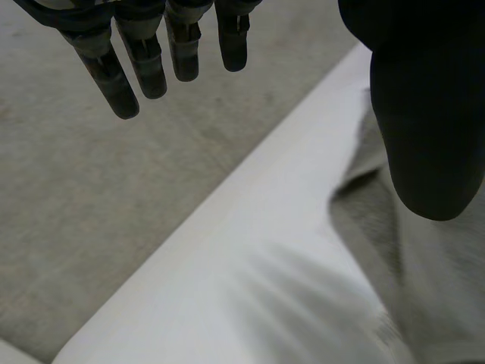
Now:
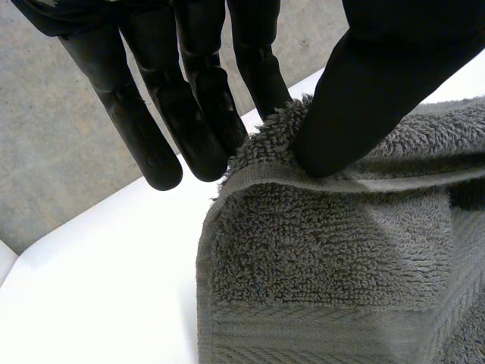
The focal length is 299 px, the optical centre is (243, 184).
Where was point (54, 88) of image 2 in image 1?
[53, 200]
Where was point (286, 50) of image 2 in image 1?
[253, 107]
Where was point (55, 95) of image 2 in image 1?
[55, 206]
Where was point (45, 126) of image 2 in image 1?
[51, 236]
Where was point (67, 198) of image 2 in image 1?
[84, 297]
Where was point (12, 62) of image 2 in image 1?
[13, 189]
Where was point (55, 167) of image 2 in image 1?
[68, 271]
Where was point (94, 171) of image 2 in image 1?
[104, 265]
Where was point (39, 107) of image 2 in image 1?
[42, 221]
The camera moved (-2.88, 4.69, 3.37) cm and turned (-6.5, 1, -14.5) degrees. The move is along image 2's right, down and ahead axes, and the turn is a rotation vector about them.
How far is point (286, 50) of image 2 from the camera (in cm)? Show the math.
Same point in image 1: (253, 107)
Lens distortion: small
Corrected for the turn = (253, 107) rotated by (6.5, -1, 14.5) degrees = (272, 75)
Shift in y = 75 - 50 = 25 px
Pixels from centre = 75 - 184 = -109 px
Depth = (focal length · move down - pixels from centre · move ahead) / shift = (299 · 4.69 - (-109) · 3.37) / 25 = (1402.31 - (-367.33)) / 25 = 1769.64 / 25 = 70.8 cm
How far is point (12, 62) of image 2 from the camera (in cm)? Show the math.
Same point in image 1: (13, 189)
Lens distortion: small
Corrected for the turn = (13, 189) rotated by (6.5, -1, 14.5) degrees = (12, 95)
Shift in y = 95 - 62 = 33 px
Pixels from centre = 95 - 184 = -89 px
Depth = (focal length · move down - pixels from centre · move ahead) / shift = (299 · 4.69 - (-89) · 3.37) / 33 = (1402.31 - (-299.93)) / 33 = 1702.24 / 33 = 51.6 cm
